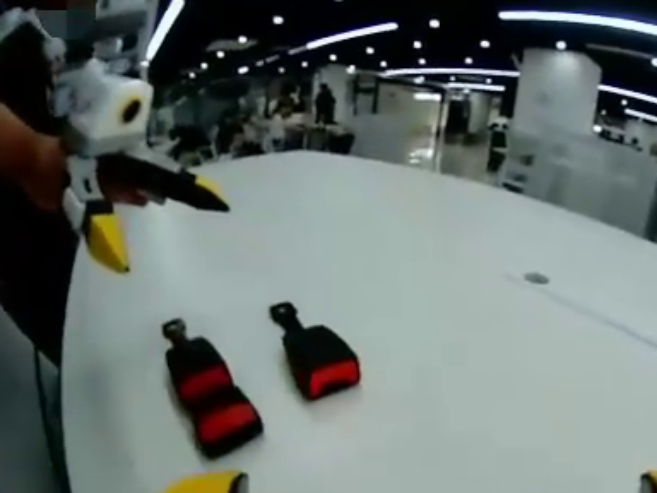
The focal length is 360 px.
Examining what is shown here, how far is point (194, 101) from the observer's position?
5352mm

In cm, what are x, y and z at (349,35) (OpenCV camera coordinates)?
(10.9, -377.5, 563.3)

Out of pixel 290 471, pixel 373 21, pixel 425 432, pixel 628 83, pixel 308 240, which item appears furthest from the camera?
pixel 373 21

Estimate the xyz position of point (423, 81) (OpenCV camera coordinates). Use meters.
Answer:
(1.424, -2.907, 5.618)

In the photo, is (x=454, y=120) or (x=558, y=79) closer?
(x=558, y=79)

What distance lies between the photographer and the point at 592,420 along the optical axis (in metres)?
0.22

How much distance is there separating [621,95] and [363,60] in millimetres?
4424

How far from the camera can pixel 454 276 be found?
0.48 meters

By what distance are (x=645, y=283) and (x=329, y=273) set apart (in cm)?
57.5

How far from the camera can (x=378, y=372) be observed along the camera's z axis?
11.93 inches

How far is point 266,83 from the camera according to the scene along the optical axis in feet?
18.60

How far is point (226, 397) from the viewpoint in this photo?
24.2 centimetres

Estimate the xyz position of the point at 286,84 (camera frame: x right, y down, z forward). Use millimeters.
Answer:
(-856, -2767, 5740)

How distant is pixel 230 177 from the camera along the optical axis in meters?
1.26

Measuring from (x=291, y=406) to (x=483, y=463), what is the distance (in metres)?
0.15

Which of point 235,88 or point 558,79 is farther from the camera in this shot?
point 235,88

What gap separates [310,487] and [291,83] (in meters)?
6.33

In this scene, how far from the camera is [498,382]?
0.904ft

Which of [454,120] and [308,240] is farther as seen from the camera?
[454,120]

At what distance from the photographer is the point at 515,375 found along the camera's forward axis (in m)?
0.28

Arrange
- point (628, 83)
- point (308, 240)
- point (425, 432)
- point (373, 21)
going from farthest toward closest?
point (373, 21) > point (628, 83) > point (308, 240) > point (425, 432)

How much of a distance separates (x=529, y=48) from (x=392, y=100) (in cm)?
241.8

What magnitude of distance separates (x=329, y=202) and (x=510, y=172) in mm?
2555
